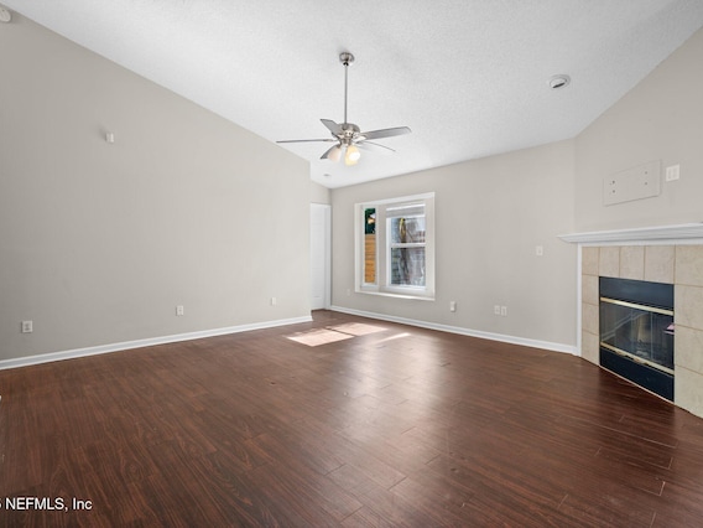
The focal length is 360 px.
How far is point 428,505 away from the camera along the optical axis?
5.49ft

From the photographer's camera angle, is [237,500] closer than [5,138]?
Yes

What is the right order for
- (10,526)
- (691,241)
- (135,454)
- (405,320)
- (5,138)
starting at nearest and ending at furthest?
(10,526) → (135,454) → (691,241) → (5,138) → (405,320)

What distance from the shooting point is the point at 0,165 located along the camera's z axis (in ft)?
12.0

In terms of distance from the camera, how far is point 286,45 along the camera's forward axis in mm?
3453

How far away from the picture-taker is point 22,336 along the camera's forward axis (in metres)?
3.80

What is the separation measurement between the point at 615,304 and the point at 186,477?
3875 millimetres

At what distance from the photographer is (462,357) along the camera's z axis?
408cm

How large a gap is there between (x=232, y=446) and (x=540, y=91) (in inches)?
151

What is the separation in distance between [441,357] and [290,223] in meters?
3.33

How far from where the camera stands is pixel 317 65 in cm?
362

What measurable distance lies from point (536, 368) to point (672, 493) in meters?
1.95

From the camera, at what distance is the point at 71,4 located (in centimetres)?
355

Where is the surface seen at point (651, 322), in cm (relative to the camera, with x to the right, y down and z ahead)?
(256, 50, 311)

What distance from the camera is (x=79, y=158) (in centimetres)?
412

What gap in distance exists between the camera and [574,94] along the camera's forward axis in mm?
3379

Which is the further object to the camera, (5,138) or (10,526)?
(5,138)

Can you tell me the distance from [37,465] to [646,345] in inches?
175

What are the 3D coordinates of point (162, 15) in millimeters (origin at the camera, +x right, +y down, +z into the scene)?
(-1798, -2364, 3475)

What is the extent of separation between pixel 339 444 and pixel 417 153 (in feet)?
13.2

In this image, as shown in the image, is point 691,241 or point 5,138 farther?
point 5,138

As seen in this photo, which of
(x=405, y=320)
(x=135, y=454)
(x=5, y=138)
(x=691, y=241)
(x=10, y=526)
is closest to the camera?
(x=10, y=526)

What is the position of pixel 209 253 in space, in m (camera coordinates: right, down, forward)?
(-2.00, -0.15, 5.15)
